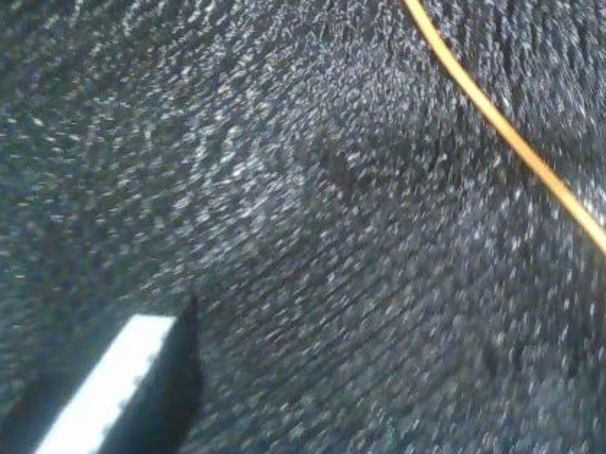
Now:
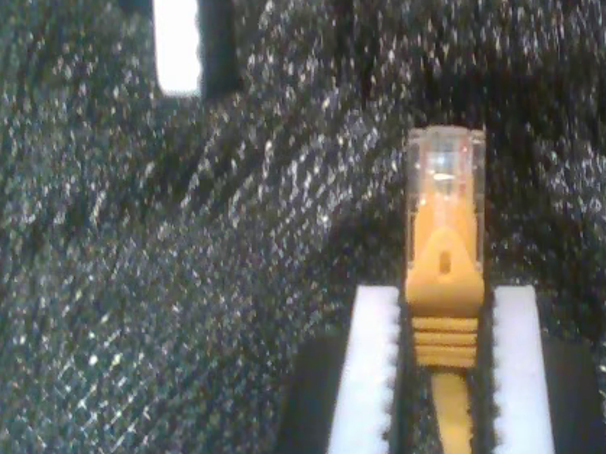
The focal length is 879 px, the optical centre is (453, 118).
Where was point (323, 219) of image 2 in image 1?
[218, 47]
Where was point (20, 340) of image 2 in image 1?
out of view
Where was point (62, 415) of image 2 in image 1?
out of view
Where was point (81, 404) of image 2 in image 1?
out of view
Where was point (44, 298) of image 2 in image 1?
out of view
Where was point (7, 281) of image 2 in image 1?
out of view
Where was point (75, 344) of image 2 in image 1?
out of view
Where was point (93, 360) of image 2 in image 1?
out of view
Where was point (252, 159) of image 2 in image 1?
out of view
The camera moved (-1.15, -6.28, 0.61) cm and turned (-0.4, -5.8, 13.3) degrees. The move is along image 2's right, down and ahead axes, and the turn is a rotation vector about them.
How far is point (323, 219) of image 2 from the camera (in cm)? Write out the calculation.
Match in image 1: (218, 47)
Lens distortion: small
Without the rotation = (218, 47) rotated by (0.4, 5.8, -13.3) degrees = (300, 87)
Parallax in y = 87 - 219 = -132 px
Pixels from centre = 87 - 118 = -31 px
Depth = (focal length * move down - pixels from centre * move ahead) / parallax = (879 * (-6.28) - (-31) * 0.61) / (-132) = (-5520.12 - (-18.91)) / (-132) = -5501.21 / (-132) = 41.7 cm
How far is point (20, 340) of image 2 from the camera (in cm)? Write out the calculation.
Match in image 1: out of view, so can't triangulate
Estimated depth ≈ 42.5 cm
